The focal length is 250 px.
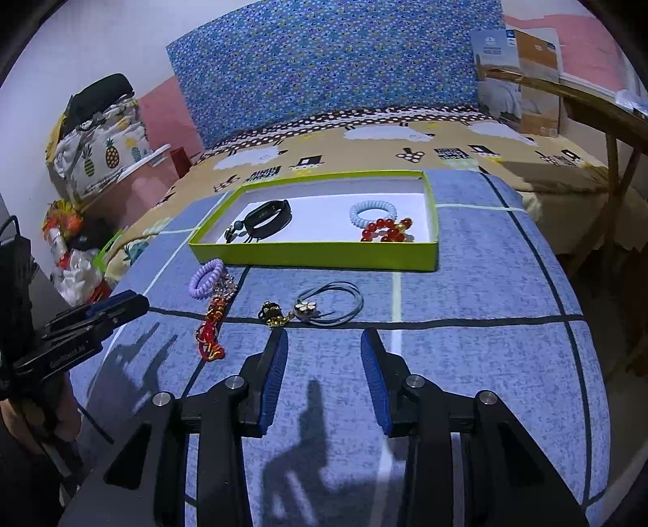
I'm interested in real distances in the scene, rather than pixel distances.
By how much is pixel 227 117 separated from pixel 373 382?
5.148 feet

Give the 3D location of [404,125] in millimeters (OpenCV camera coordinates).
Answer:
(353, -632, 898)

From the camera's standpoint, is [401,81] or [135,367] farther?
[401,81]

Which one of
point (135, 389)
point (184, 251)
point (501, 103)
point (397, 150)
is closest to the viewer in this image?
point (135, 389)

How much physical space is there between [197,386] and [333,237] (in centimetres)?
20.2

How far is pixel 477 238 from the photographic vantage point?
0.226m

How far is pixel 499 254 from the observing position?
20.3 cm

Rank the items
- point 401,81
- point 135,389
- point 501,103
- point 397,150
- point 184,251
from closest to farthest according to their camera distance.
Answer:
1. point 135,389
2. point 184,251
3. point 397,150
4. point 501,103
5. point 401,81

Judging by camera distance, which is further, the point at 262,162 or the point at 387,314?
the point at 262,162

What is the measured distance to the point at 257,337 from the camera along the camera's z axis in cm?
19.5

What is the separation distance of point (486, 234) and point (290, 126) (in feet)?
4.040

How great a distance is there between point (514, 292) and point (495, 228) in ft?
0.316

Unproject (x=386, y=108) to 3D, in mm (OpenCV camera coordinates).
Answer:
(344, -872, 1096)

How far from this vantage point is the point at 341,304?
206 millimetres

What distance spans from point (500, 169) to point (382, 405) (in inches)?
26.10

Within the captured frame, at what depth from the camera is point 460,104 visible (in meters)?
1.005

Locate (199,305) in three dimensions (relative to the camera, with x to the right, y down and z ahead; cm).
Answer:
(-13.1, 3.6, 24.1)

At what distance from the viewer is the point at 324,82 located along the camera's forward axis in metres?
1.041

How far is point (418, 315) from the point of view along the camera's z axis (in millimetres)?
181

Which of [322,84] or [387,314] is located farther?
[322,84]

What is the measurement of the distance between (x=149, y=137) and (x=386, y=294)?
1843 millimetres

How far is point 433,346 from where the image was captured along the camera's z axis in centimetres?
15.9

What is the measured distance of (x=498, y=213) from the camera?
24.8 centimetres
